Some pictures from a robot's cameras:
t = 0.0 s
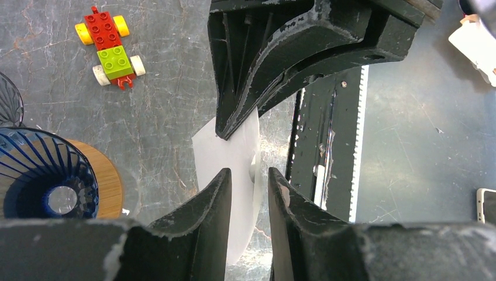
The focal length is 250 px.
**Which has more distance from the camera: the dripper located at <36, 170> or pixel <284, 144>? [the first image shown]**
pixel <284, 144>

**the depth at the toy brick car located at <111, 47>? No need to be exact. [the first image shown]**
0.32 metres

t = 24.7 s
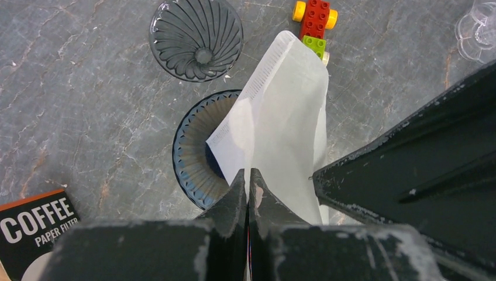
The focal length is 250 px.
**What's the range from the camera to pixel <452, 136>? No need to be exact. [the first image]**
0.51 metres

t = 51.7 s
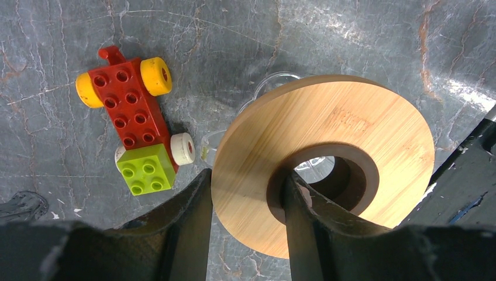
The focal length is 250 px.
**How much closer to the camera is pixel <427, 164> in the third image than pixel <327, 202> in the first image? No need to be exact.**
0.28 metres

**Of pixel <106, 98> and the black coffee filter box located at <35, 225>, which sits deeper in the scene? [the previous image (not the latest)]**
pixel <106, 98>

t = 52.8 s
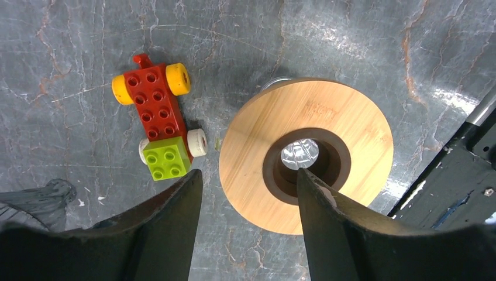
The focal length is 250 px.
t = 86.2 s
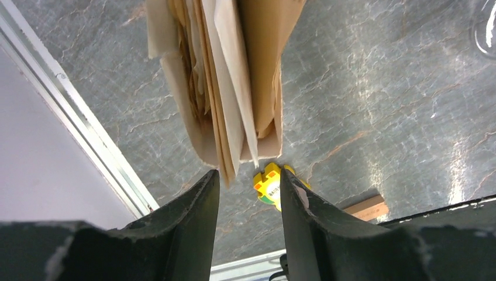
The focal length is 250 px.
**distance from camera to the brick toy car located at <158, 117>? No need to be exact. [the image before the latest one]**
0.23 metres

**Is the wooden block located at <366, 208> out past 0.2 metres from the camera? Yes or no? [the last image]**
yes

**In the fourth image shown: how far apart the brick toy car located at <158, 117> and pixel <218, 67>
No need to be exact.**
0.07 metres

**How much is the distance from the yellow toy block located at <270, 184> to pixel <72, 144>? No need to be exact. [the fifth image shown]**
0.27 metres

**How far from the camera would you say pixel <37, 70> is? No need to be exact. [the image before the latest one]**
0.23 metres

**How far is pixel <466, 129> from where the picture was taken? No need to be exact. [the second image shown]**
0.08 metres

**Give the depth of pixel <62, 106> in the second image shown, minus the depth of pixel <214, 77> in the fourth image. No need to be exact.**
0.12 metres

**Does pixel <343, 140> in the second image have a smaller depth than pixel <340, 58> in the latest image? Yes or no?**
no

